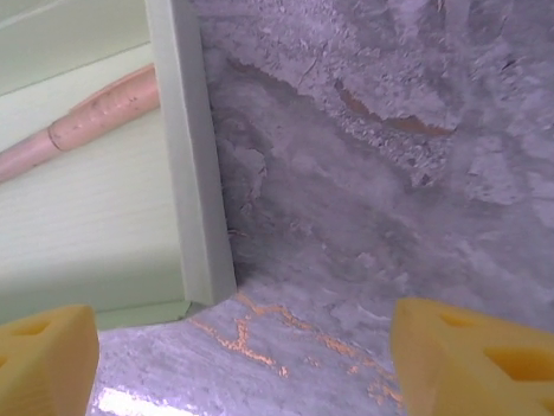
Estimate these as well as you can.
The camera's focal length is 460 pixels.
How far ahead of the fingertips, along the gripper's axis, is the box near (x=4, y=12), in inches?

3.0 inches

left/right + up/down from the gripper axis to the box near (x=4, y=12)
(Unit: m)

left 0.073 metres; up 0.049 metres

